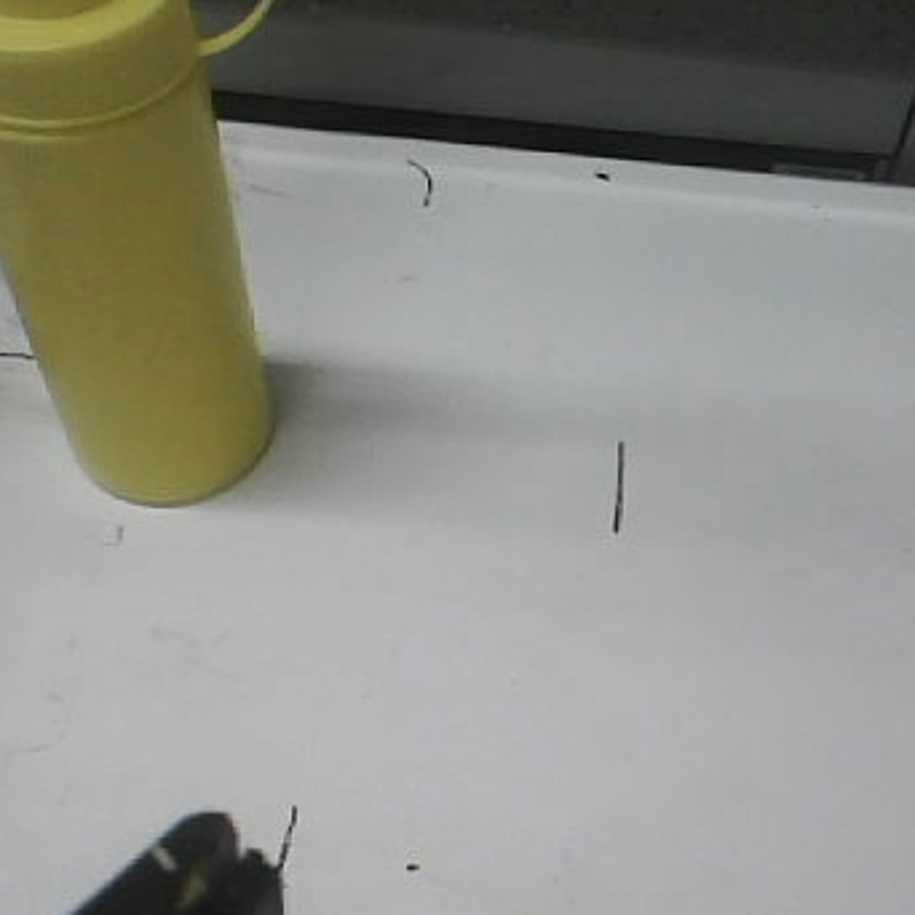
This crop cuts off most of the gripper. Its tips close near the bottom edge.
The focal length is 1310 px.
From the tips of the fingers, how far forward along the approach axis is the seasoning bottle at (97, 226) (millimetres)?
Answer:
225 mm
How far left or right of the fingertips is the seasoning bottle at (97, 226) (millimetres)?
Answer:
Left 123 mm
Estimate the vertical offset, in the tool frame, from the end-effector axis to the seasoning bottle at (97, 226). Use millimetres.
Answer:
Up 30 mm
